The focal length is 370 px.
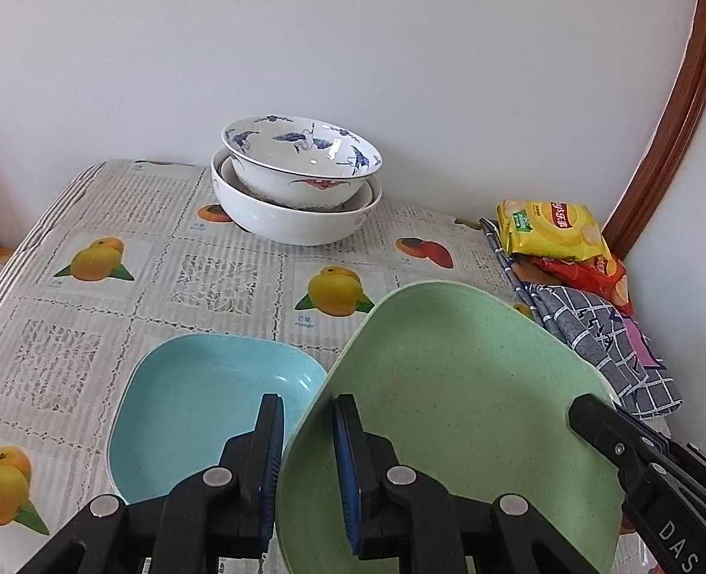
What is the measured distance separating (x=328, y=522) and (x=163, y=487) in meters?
0.147

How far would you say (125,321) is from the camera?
0.887ft

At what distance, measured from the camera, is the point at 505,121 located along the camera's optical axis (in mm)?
516

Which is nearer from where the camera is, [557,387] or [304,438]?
[304,438]

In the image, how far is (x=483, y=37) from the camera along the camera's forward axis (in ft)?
1.389

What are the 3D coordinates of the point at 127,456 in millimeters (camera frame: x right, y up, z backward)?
(-140, -107, -184)

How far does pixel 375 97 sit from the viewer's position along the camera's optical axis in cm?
47.4

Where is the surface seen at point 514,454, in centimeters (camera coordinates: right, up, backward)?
(7.7, -7.5, -14.8)

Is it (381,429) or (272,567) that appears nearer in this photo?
(381,429)

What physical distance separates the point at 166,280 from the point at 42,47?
43.7cm

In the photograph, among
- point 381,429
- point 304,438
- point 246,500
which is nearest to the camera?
point 246,500

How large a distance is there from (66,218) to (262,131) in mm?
268

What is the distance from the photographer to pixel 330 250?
424 mm

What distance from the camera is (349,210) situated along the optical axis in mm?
410

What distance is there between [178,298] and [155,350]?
0.273 ft

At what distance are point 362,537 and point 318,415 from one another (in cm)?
4.8

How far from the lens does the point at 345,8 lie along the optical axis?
384mm

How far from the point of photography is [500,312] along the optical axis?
16.1 cm

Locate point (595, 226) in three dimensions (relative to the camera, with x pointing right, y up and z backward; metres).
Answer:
(0.385, 0.100, -0.489)

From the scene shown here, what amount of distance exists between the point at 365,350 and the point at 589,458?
12.8 centimetres

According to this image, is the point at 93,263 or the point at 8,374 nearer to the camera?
the point at 8,374

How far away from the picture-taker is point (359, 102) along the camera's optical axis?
0.476m

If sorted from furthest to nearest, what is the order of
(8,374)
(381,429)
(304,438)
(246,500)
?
(8,374) → (381,429) → (304,438) → (246,500)
